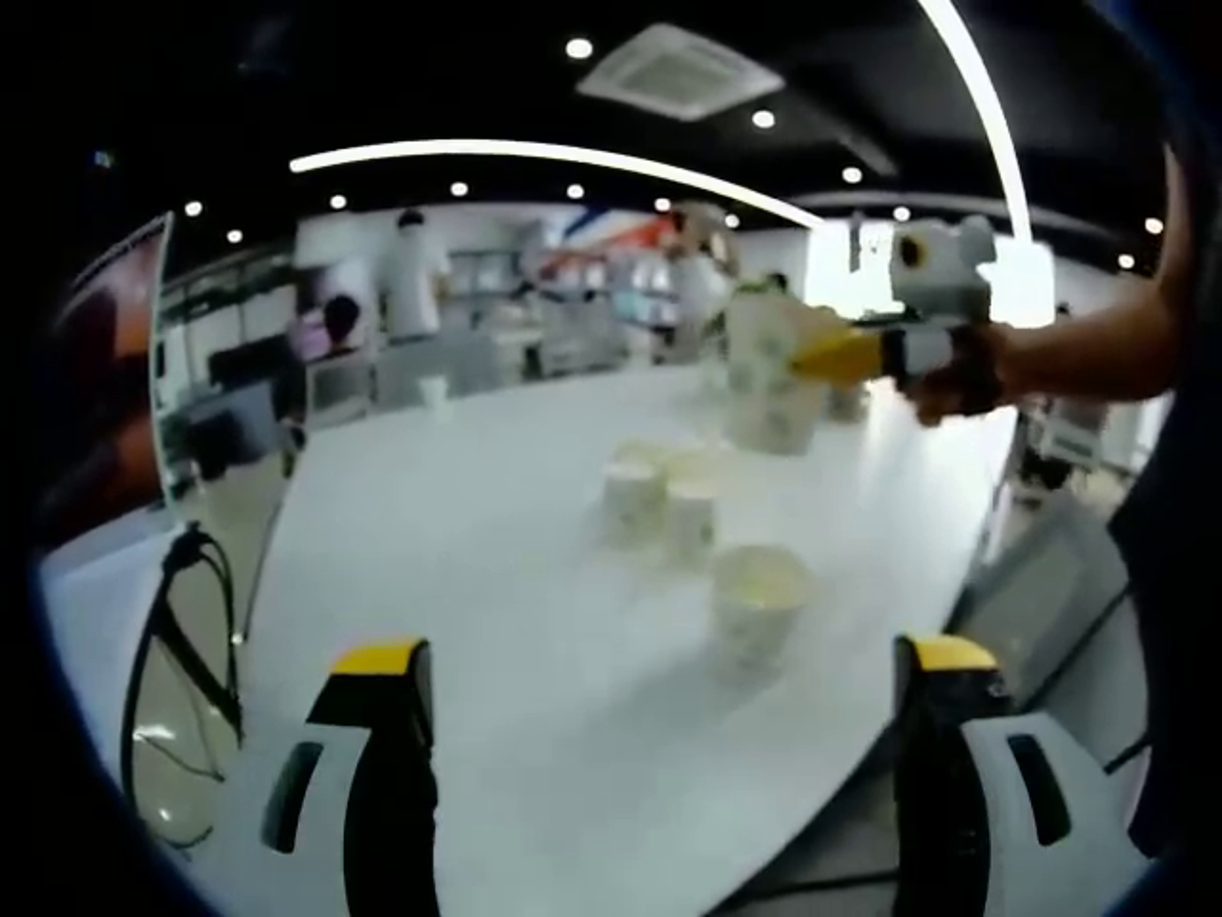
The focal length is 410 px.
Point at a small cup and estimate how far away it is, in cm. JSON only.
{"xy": [690, 497], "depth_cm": 36.9}
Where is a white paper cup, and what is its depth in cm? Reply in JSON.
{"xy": [760, 583], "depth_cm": 26.4}
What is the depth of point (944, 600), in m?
0.328
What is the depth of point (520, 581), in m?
0.376
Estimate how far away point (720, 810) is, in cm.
17.4
